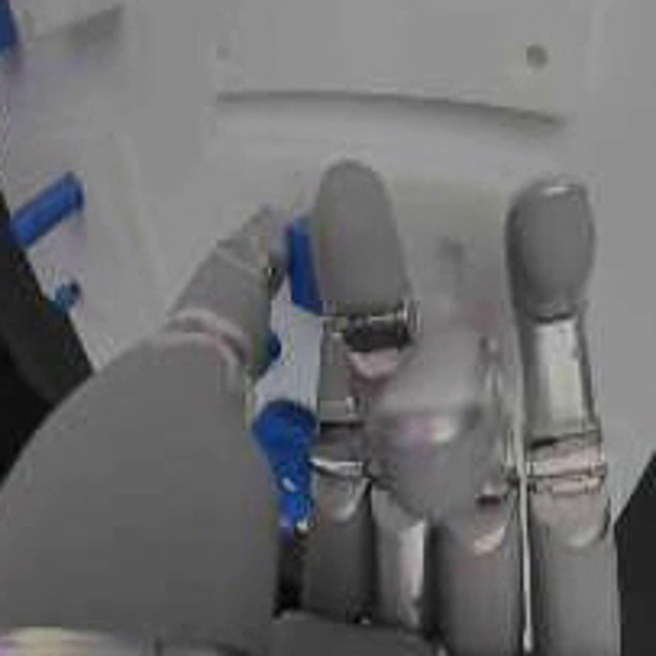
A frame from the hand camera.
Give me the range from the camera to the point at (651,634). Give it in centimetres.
16.2 cm or so.
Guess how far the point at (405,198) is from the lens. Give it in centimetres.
Approximately 11.7 cm.
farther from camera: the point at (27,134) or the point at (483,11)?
That would be the point at (27,134).
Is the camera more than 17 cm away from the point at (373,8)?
no
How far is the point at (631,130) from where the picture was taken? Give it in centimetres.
Somewhere near 8.5 cm.
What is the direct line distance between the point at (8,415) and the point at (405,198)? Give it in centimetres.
Around 129.8 cm, point to point.
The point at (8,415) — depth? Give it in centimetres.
Roughly 100.9 cm.
